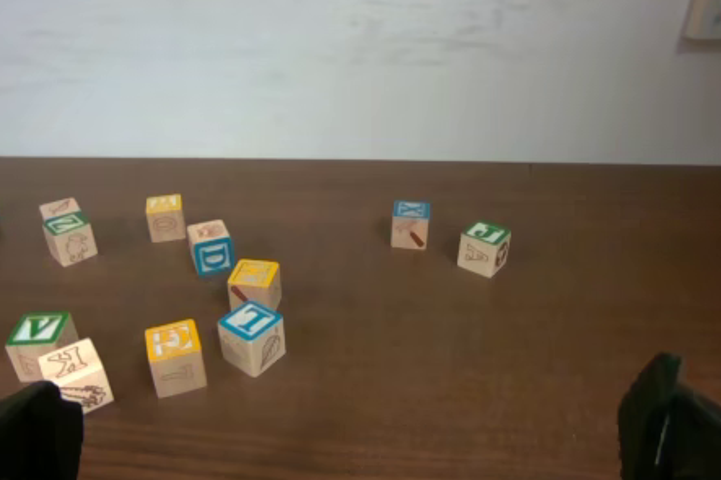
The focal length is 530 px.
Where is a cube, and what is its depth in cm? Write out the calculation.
Location: (251, 329)
Edges: (226, 359), (279, 314)
Apparent span = sqrt((279 - 226)^2 + (359 - 314)^2) = 70 px
Actual span: about 4.6 cm
Distance from the camera = focal length * actual span / apparent span = 530 * 4.6 / 70 = 34.8 cm
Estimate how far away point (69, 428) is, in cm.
9.1
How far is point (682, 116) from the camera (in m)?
0.59
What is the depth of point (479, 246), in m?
0.42
